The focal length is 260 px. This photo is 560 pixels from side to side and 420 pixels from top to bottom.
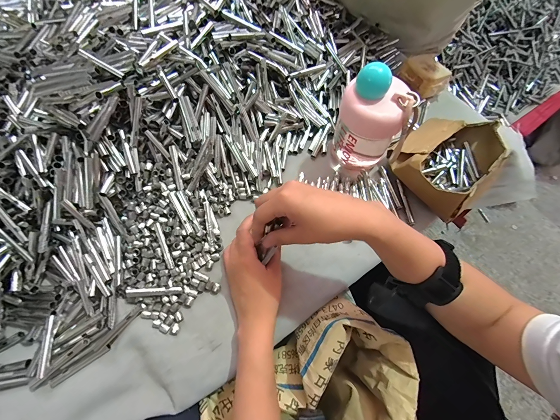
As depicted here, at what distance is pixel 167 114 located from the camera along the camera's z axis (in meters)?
0.376

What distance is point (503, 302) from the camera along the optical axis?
0.272 metres

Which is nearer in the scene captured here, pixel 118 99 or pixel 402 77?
pixel 118 99

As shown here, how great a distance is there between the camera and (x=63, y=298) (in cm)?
34.0

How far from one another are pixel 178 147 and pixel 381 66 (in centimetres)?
29.8

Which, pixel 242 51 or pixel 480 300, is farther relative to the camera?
pixel 242 51

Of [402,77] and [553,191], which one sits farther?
[553,191]

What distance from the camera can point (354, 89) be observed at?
340 mm

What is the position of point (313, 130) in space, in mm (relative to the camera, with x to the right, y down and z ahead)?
(60, -144, 472)

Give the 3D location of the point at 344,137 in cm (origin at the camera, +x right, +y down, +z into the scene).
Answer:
(9.6, -10.7, 38.6)

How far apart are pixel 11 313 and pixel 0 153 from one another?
20.4 centimetres

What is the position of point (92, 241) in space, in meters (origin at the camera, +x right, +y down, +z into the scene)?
(-0.253, 0.043, 0.352)

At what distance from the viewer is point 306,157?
456mm

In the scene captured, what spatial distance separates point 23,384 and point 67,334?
6.1 cm

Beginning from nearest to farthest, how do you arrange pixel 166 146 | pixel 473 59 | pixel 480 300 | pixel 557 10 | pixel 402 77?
1. pixel 480 300
2. pixel 166 146
3. pixel 402 77
4. pixel 473 59
5. pixel 557 10

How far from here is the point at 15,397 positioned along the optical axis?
0.295 meters

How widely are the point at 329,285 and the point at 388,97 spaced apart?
26.3 cm

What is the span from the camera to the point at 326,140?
459 millimetres

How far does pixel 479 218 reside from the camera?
3.850 ft

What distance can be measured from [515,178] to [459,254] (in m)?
0.657

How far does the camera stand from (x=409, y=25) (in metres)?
0.538

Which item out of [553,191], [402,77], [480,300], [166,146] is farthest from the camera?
[553,191]

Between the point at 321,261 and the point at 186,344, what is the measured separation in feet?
0.677
